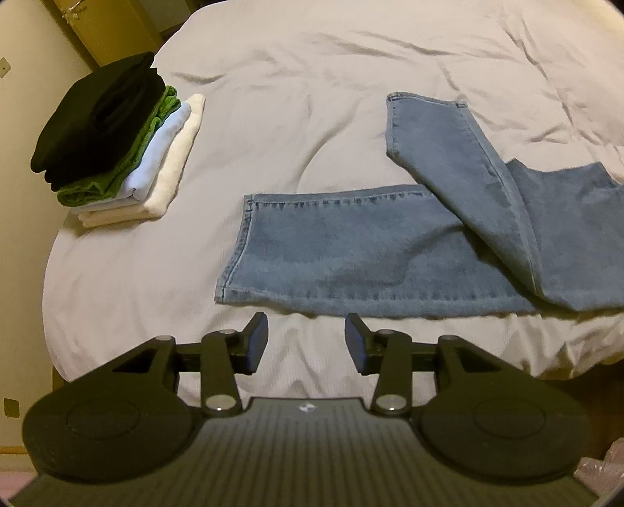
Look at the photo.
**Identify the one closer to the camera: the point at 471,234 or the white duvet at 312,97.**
The point at 471,234.

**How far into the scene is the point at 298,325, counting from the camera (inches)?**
13.0 inches.

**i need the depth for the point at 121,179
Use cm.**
38.9 centimeters.

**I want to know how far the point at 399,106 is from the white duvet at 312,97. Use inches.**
6.4 inches.

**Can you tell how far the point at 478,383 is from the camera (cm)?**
6.1 centimeters.

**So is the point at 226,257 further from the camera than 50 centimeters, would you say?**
No.

